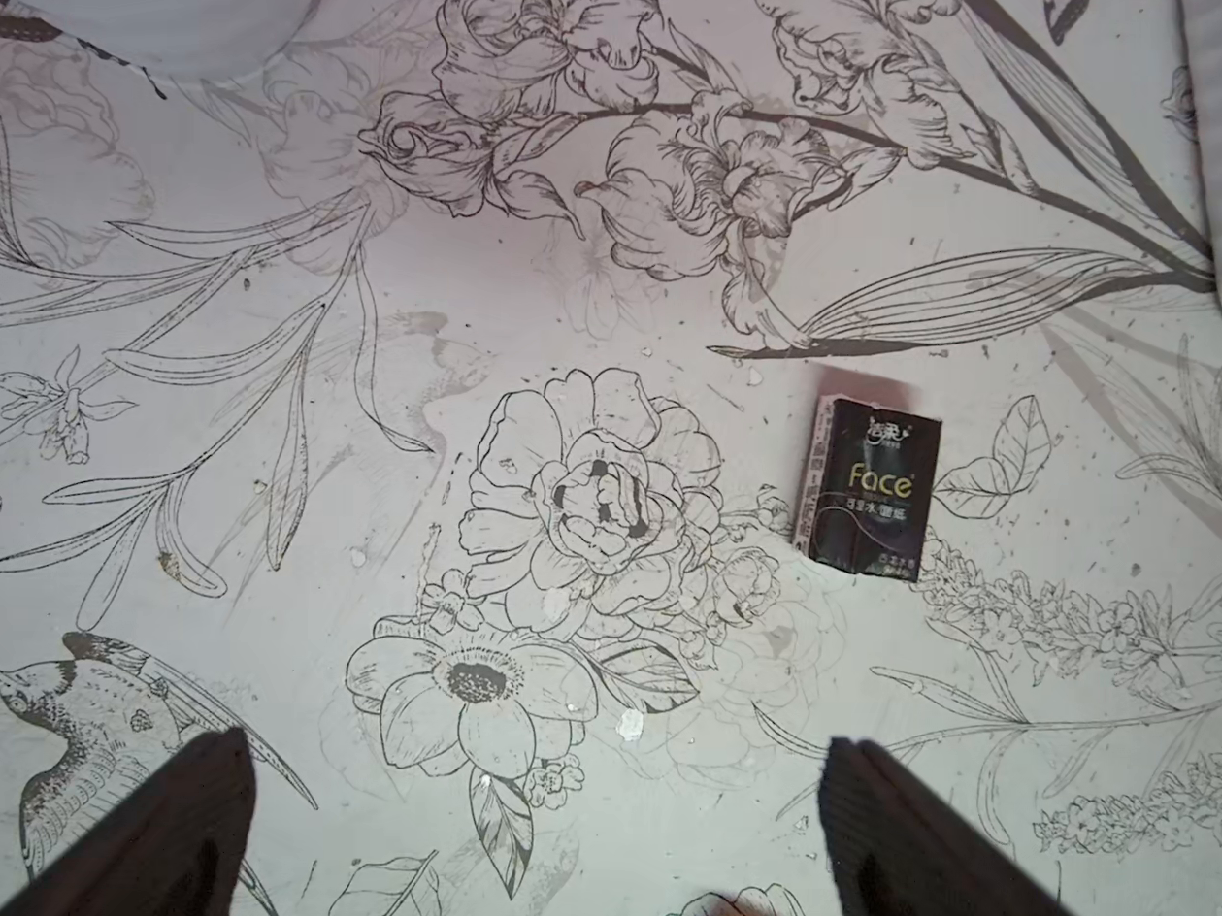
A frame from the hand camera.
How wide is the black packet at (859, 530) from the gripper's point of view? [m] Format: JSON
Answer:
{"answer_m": 0.048}
